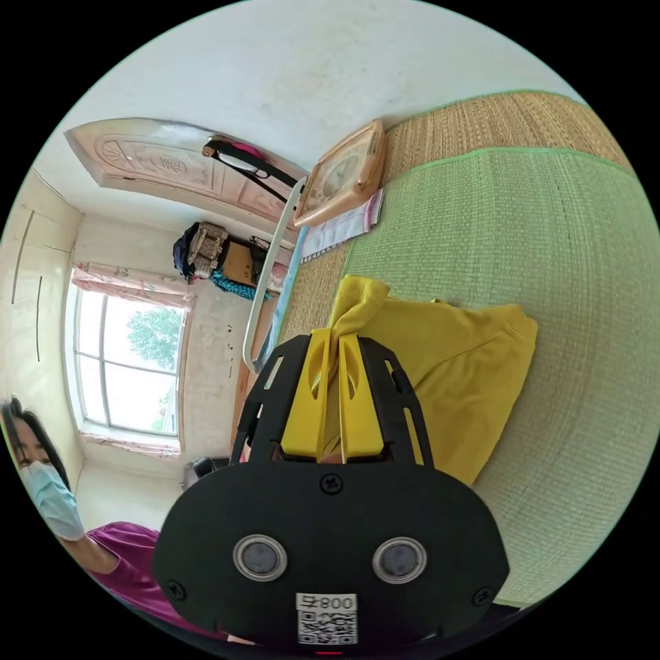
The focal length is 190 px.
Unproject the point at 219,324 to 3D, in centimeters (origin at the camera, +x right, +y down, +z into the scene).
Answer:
(-167.1, -17.3, 257.9)

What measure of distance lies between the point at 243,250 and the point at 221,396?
2.301m

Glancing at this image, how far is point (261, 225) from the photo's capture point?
5.174 feet

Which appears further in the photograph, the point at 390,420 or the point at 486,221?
the point at 486,221

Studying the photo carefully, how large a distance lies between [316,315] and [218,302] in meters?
2.605

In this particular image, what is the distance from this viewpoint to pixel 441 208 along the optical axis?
25.3 centimetres

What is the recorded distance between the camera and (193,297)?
7.279 ft

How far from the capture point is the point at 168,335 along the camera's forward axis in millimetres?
2247

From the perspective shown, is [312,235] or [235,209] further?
[235,209]

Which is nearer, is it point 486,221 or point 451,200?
point 486,221

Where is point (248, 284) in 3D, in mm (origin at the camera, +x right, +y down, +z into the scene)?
(-987, -607, 2103)

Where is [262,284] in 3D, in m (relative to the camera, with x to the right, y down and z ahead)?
(-0.265, -0.192, 0.687)

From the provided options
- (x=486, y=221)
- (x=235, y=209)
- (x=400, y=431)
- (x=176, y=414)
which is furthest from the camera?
(x=176, y=414)

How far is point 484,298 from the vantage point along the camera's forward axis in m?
0.195

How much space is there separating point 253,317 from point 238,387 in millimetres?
2725

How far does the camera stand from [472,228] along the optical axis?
210mm

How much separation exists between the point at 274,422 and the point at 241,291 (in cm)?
249.8

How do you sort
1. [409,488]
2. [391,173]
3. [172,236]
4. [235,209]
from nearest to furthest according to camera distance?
[409,488] < [391,173] < [235,209] < [172,236]

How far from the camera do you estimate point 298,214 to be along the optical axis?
0.584m

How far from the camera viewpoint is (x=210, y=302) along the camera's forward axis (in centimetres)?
243.4

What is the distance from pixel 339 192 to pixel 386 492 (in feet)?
1.739

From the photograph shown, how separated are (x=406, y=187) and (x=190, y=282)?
245.4 centimetres

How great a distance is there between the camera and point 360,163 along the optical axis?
1.146 ft
